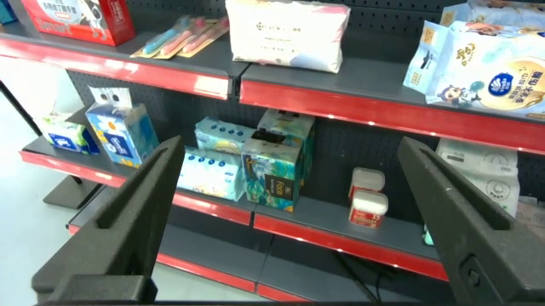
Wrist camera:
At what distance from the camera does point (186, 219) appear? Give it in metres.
1.086
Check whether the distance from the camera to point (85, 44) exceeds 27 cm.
yes
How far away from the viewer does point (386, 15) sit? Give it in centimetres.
59.5
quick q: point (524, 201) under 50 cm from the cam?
no
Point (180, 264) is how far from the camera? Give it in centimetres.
96.3
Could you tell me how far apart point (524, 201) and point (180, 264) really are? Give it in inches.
41.1
